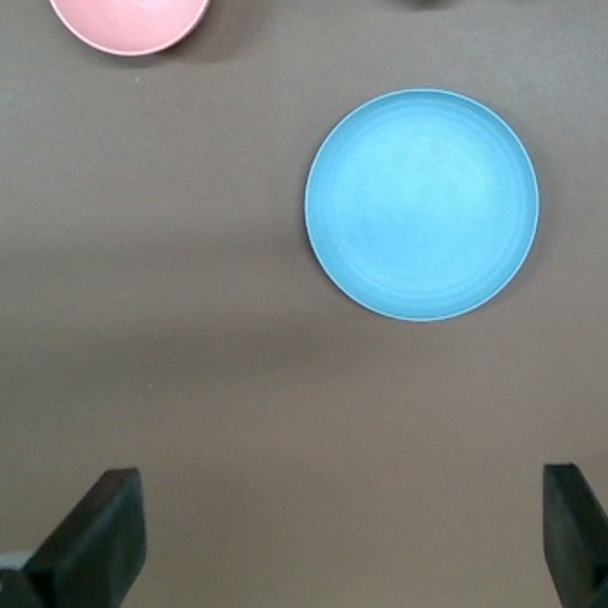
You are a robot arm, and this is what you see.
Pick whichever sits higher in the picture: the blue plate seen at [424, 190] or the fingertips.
the blue plate seen at [424, 190]
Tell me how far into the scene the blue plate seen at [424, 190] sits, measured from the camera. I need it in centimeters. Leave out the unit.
59.5
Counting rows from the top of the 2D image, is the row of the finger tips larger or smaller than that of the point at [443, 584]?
smaller
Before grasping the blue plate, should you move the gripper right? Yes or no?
yes
